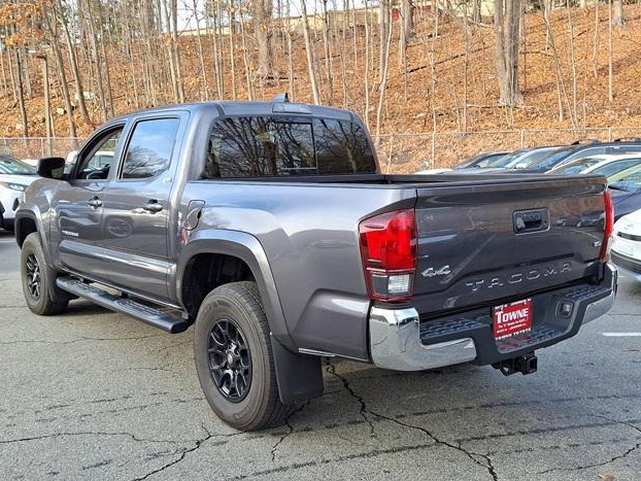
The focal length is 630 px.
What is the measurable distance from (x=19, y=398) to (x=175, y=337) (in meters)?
1.61

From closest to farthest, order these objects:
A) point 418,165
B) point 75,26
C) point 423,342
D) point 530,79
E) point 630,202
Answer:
point 423,342, point 630,202, point 418,165, point 530,79, point 75,26

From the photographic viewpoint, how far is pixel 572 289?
3843 mm

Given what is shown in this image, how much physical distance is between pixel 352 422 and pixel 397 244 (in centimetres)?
149

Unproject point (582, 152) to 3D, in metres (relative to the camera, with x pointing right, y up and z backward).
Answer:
(5.91, 1.98, -14.18)

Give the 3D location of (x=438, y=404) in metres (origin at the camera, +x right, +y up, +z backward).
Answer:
(0.79, -1.10, -4.21)

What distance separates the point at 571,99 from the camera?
26.6m

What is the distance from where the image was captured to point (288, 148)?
15.5 feet

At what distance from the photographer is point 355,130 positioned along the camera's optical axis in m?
5.17

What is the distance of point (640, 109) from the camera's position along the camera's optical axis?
80.5 ft

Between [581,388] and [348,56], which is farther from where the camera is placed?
[348,56]

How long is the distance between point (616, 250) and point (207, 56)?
43627 millimetres

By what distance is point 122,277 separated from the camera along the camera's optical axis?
493 centimetres

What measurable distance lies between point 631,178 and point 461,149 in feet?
46.7

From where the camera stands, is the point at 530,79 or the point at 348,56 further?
the point at 348,56

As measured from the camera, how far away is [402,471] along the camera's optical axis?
3.31 meters

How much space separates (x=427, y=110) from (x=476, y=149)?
5.97 metres

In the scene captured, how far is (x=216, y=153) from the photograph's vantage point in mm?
4369

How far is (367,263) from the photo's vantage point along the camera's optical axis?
3.01 metres

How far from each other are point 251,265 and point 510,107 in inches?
981

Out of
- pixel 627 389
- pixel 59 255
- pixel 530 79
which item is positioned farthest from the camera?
pixel 530 79

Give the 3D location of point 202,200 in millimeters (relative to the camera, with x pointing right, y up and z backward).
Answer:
(-750, 256, -4011)

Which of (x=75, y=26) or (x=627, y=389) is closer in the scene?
(x=627, y=389)
